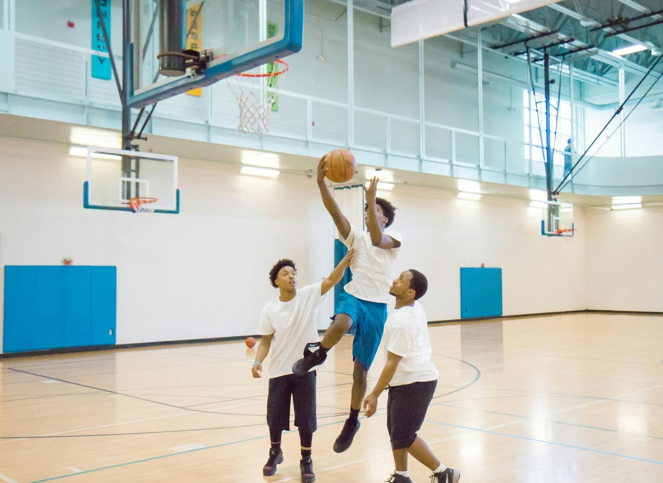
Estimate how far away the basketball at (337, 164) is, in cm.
455.9
